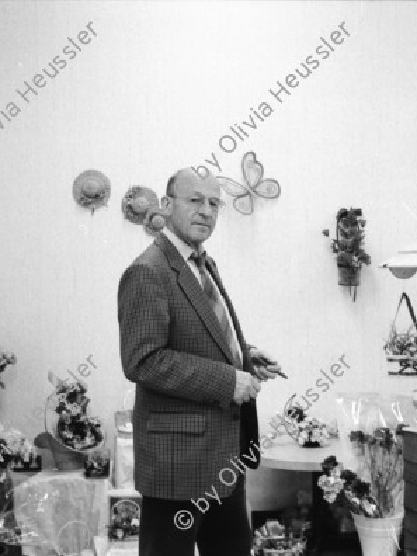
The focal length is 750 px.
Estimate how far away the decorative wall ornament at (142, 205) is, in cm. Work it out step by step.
Endpoints: (139, 185), (139, 225)
Physical size ≈ 24.4 cm
Apparent size = 225 - 185 = 40 px
Distance from the camera = focal length × physical size / apparent size = 750 × 24.4 / 40 = 457.5 cm
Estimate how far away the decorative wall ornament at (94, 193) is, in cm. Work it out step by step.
Endpoints: (91, 169), (91, 212)
Physical size ≈ 26.2 cm
Apparent size = 212 - 169 = 43 px
Distance from the camera = focal length × physical size / apparent size = 750 × 26.2 / 43 = 457.0 cm
